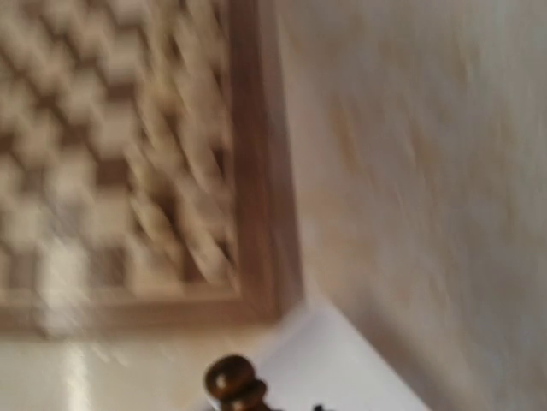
[request] Depth reading at the spot at pixel (x=479, y=100)? Roughly is fine.
[reply] 31 cm
[request] In this picture, how far from the camera is the spot at pixel (x=82, y=217)? Roughly is fine.
[reply] 26 cm
[request] Say how far the spot at pixel (x=544, y=170) is from the spot at pixel (x=448, y=75). Roughly is fine.
[reply] 10 cm
[request] Now find how far the spot at pixel (x=20, y=341) is from the spot at pixel (x=231, y=312). Roughly is fine.
[reply] 15 cm
[request] Tell me if the spot at pixel (x=544, y=170) is beyond 70 cm from the camera. Answer yes or no.
[reply] no
